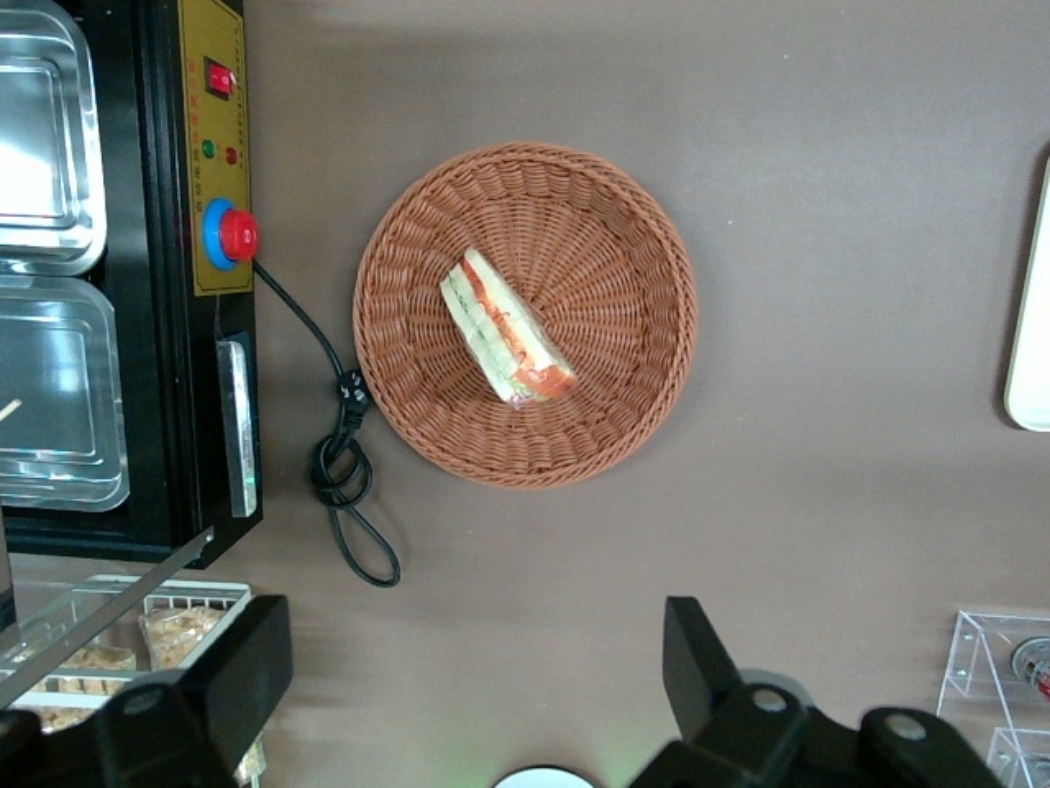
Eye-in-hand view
Question: Locate a sandwich with one point.
Answer: (504, 327)

